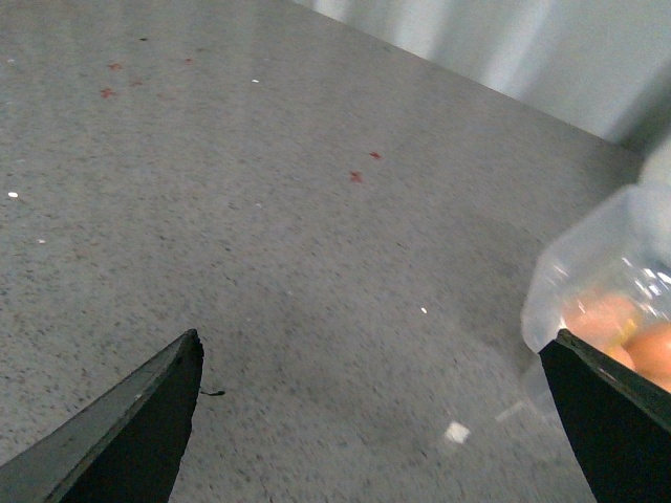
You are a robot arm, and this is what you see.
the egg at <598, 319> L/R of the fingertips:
Right
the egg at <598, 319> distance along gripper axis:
13cm
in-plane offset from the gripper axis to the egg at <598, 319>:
16cm to the right; 10cm down
